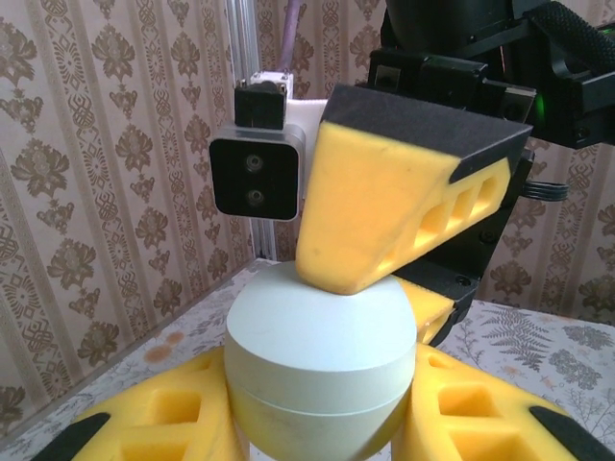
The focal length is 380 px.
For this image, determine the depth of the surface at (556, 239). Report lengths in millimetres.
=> About 629 mm.
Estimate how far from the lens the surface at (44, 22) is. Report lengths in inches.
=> 17.8 in or so.
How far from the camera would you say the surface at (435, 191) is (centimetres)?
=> Maybe 7.9 cm.
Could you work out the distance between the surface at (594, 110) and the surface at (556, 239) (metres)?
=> I'd say 0.538 m.
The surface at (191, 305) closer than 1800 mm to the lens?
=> Yes
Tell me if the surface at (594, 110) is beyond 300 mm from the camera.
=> No
